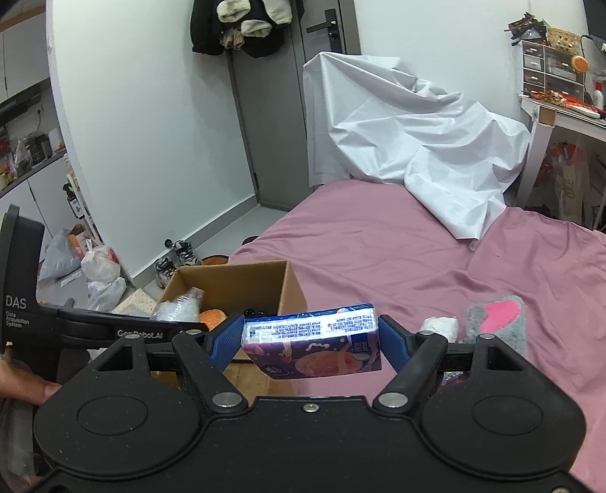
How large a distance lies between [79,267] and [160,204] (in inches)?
34.23

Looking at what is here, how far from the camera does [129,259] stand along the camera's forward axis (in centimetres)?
116.7

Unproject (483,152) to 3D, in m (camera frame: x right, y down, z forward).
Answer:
(0.430, -0.242, 0.577)

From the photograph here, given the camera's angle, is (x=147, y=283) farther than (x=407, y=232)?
Yes

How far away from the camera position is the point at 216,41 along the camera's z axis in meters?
1.03

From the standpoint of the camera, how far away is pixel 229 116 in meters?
1.42

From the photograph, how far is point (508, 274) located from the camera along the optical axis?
34.8 cm

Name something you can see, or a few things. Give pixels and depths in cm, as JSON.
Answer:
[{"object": "purple tissue pack", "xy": [314, 341], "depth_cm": 12.0}, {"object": "box", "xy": [292, 288], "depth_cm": 29.5}]

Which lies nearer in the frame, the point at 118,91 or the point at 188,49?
the point at 118,91

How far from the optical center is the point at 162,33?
898 mm

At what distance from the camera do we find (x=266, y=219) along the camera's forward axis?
1.60 metres

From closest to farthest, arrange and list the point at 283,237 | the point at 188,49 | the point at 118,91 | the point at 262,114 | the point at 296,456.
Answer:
1. the point at 296,456
2. the point at 283,237
3. the point at 118,91
4. the point at 188,49
5. the point at 262,114

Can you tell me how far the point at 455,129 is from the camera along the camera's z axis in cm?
63.5

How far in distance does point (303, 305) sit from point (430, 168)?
19.40 inches

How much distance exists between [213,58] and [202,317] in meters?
1.44

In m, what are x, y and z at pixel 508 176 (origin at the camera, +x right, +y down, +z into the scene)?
(0.484, -0.181, 0.552)

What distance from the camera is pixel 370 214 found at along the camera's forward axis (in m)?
0.54

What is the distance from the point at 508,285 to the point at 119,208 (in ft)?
4.57
